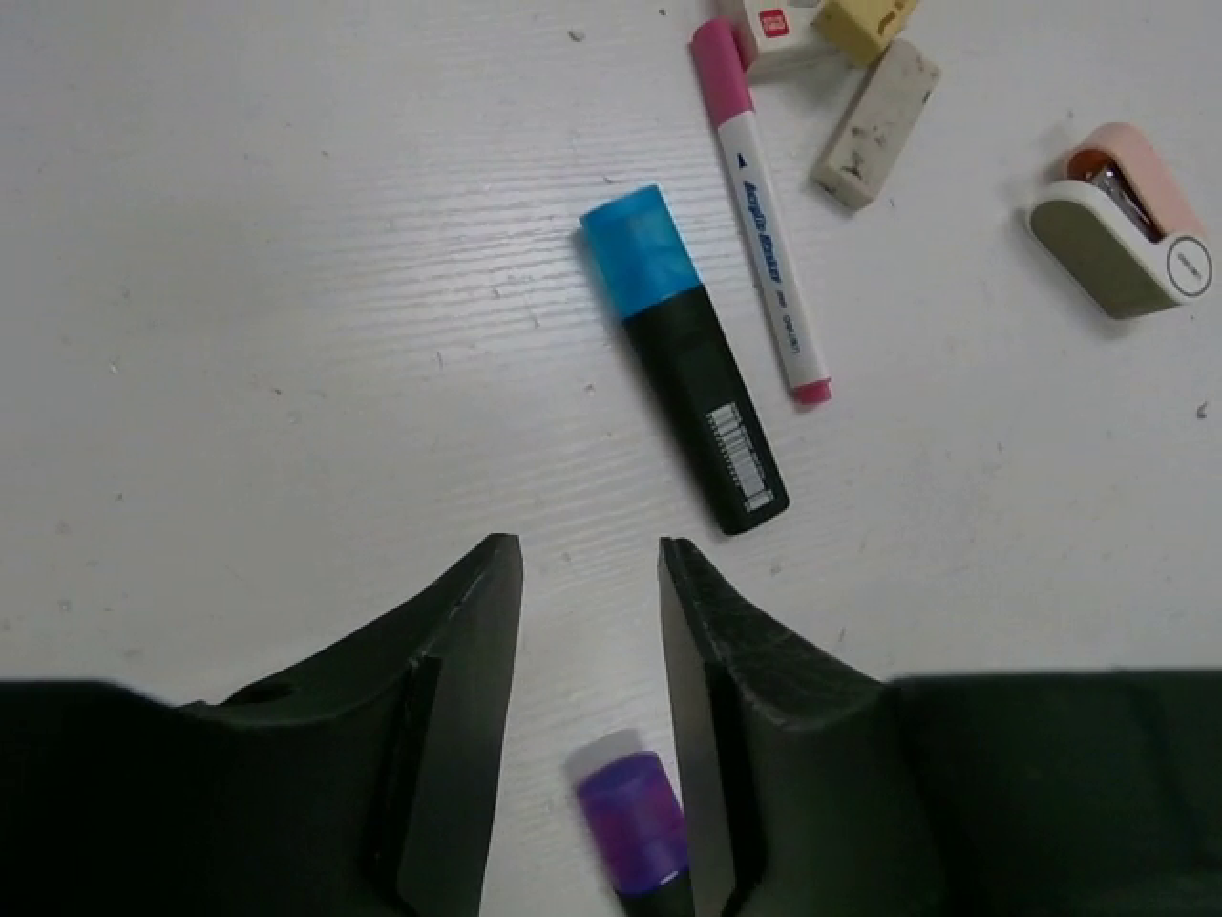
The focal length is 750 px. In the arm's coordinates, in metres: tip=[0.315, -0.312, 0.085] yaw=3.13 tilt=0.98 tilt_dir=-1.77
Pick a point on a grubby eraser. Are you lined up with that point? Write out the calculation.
Grubby eraser: pixel (854, 167)
Where the gripper would land if it went straight down: (530, 540)
Gap right in the picture ≈ 0.101 m
Gap up in the picture ≈ 0.116 m
Picture right, in the arm's axes = (cos(yaw), sin(yaw)) = (cos(3.13), sin(3.13)) = (-1.000, 0.012)
Picture up, in the arm's axes = (-sin(yaw), cos(yaw)) = (-0.012, -1.000)
Move = gap right * picture right + gap up * picture up = 0.101 * (-1.000, 0.012) + 0.116 * (-0.012, -1.000) = (-0.102, -0.115) m
Target = tip + move = (0.315, -0.312) + (-0.102, -0.115) = (0.213, -0.427) m
Length of the move = sqrt((-0.102)^2 + (-0.115)^2) = 0.154 m
Lined up (within 0.02 m)? 0.154 >= 0.02, so no
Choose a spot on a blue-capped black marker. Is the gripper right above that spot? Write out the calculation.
Blue-capped black marker: pixel (659, 297)
Where the gripper would land if it went straight down: (530, 540)
Gap right in the picture ≈ 0.035 m
Gap up in the picture ≈ 0.069 m
Picture right, in the arm's axes = (cos(yaw), sin(yaw)) = (cos(3.13), sin(3.13)) = (-1.000, 0.012)
Picture up, in the arm's axes = (-sin(yaw), cos(yaw)) = (-0.012, -1.000)
Move = gap right * picture right + gap up * picture up = 0.035 * (-1.000, 0.012) + 0.069 * (-0.012, -1.000) = (-0.036, -0.069) m
Target = tip + move = (0.315, -0.312) + (-0.036, -0.069) = (0.279, -0.381) m
Length of the move = sqrt((-0.036)^2 + (-0.069)^2) = 0.078 m
Lined up (within 0.02 m)? 0.078 >= 0.02, so no
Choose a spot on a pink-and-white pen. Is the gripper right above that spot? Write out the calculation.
Pink-and-white pen: pixel (718, 65)
Where the gripper would land if it went straight down: (530, 540)
Gap right in the picture ≈ 0.056 m
Gap up in the picture ≈ 0.145 m
Picture right, in the arm's axes = (cos(yaw), sin(yaw)) = (cos(3.13), sin(3.13)) = (-1.000, 0.012)
Picture up, in the arm's axes = (-sin(yaw), cos(yaw)) = (-0.012, -1.000)
Move = gap right * picture right + gap up * picture up = 0.056 * (-1.000, 0.012) + 0.145 * (-0.012, -1.000) = (-0.058, -0.144) m
Target = tip + move = (0.315, -0.312) + (-0.058, -0.144) = (0.257, -0.456) m
Length of the move = sqrt((-0.058)^2 + (-0.144)^2) = 0.155 m
Lined up (within 0.02 m)? 0.155 >= 0.02, so no
